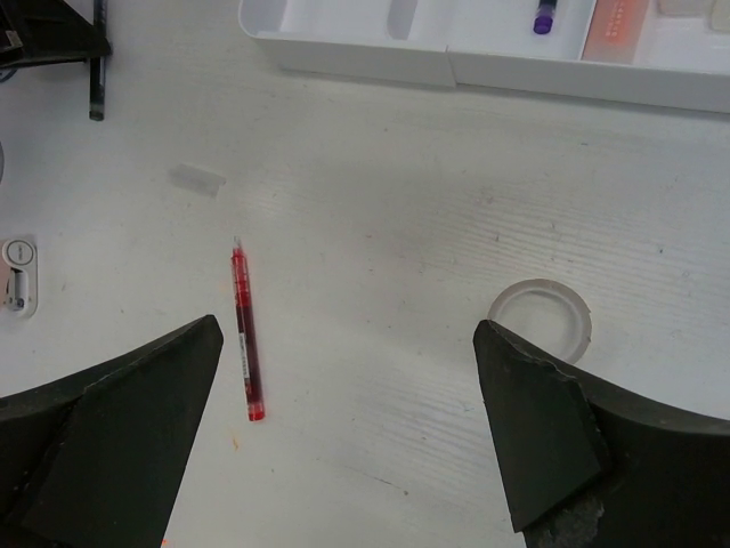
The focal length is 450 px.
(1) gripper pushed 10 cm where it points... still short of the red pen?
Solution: no
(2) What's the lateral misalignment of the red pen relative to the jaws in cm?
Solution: left: 7.4 cm
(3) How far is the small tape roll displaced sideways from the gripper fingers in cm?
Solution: right: 10.2 cm
